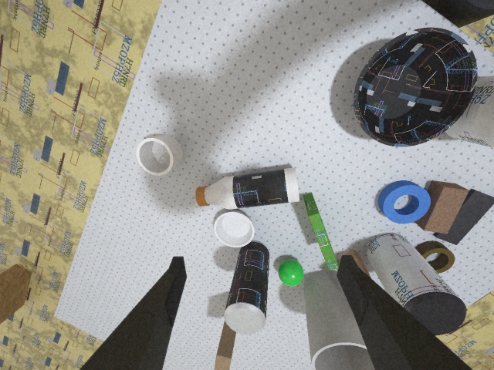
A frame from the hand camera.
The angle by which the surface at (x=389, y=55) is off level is 57 degrees.
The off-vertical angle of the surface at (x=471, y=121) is 0 degrees.
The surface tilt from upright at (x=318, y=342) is 0 degrees.
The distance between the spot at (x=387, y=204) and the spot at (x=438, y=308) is 13.0 cm.
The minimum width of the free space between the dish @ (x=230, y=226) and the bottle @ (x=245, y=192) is 1.1 cm.
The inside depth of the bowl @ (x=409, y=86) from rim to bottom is 4.5 cm.
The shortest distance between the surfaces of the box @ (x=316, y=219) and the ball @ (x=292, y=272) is 4.7 cm.
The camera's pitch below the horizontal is 68 degrees.
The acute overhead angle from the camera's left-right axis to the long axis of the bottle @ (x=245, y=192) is 11 degrees.
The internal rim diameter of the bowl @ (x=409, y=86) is 10.9 cm.
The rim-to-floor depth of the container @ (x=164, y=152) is 3.3 cm.
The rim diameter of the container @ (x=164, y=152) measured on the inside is 4.5 cm.
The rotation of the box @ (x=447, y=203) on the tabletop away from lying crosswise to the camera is 84 degrees.
